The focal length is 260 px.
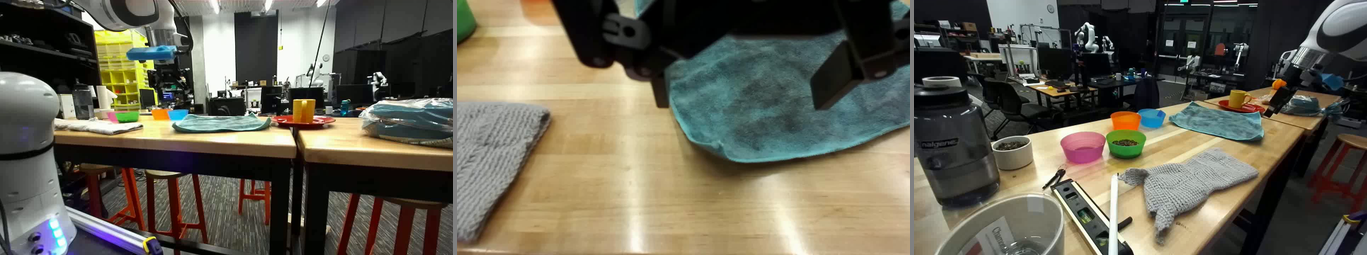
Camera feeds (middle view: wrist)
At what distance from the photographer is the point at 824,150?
0.690ft
